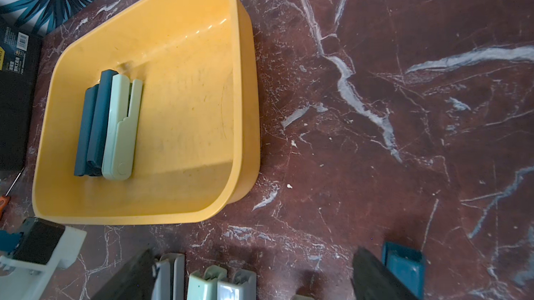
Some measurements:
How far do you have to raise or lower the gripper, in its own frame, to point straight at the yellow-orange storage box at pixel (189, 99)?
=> down by 31 millimeters
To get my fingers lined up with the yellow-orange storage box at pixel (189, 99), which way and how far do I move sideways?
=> left by 87 millimeters
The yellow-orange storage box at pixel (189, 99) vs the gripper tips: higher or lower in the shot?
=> higher
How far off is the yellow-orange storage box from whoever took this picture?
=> 327 millimeters
